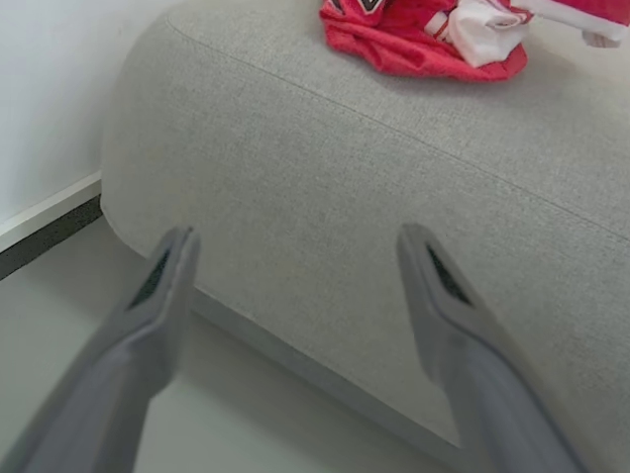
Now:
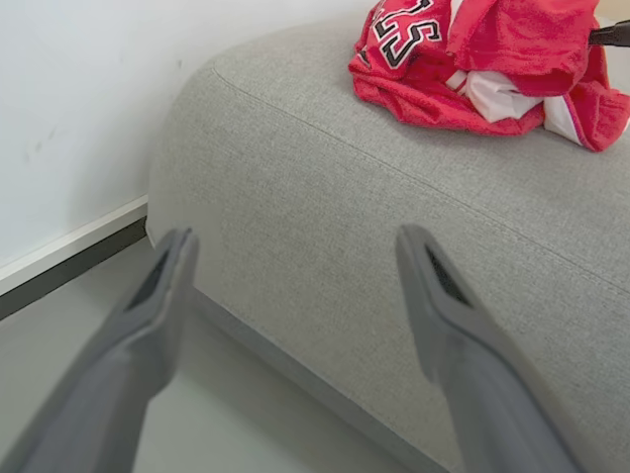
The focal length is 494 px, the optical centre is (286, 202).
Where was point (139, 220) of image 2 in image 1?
[94, 198]
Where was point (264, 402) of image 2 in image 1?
[241, 382]
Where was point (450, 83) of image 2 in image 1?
[429, 28]
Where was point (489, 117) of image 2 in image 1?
[473, 62]
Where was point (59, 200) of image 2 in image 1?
[0, 179]
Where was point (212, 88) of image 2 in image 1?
[168, 42]
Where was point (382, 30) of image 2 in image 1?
out of view
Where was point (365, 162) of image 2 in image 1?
[345, 116]
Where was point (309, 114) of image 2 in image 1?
[279, 67]
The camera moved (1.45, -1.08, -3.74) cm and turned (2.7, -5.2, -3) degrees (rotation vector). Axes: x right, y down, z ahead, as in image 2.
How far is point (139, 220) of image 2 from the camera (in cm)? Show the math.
Same point in image 1: (94, 198)
Lens distortion: small
With the camera's turn undone = (94, 198) rotated by (-2.7, 5.2, 3) degrees = (144, 212)
Shift in y = 212 - 220 = -8 px, too small to triangulate
Depth by eye ~ 70.0 cm
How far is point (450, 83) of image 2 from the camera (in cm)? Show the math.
Same point in image 1: (429, 28)
Lens distortion: small
With the camera's turn undone = (429, 28) rotated by (-2.7, 5.2, 3) degrees = (485, 58)
Shift in x = 485 - 450 = 35 px
Pixels from centre = 485 - 286 = 199 px
Depth = (focal length * move right - pixels from centre * move ahead) / shift = (494 * 1.45 - 199 * (-3.74)) / 35 = (716.3 - (-744.26)) / 35 = 1460.56 / 35 = 41.7 cm
